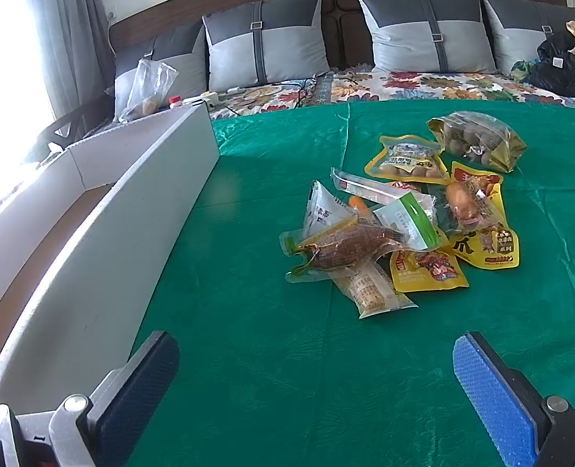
the green cloth at (257, 379) camera range: 8.3 inches
distance from camera to point (265, 101): 42.6 inches
depth of point (54, 183): 18.2 inches
point (174, 353) distance from lens: 4.4 inches
proximity winner point (138, 85) vs point (509, 47): point (509, 47)
point (74, 65) camera range: 55.4 inches
3D dist the green cloth at (257, 379) to point (74, 65): 80.3 inches
